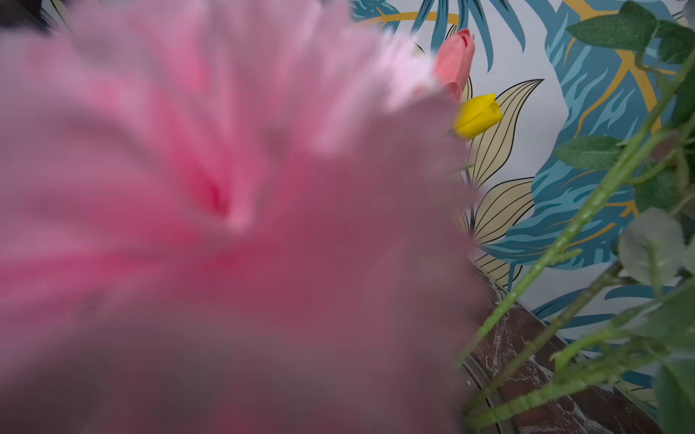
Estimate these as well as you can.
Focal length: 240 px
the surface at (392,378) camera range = 6.4 cm
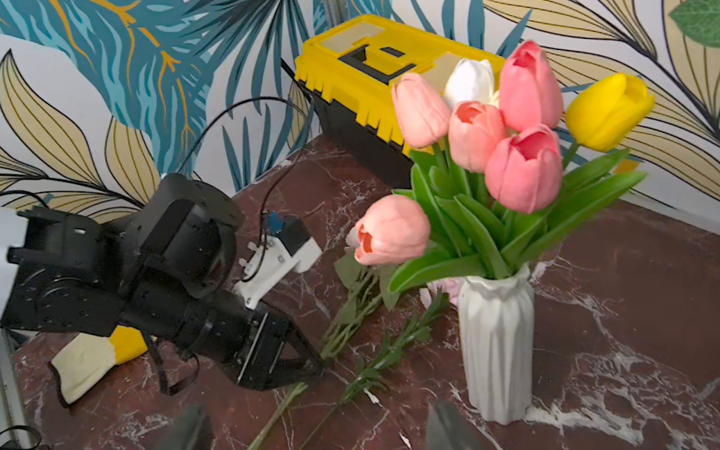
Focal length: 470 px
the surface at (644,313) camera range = 54.2 cm
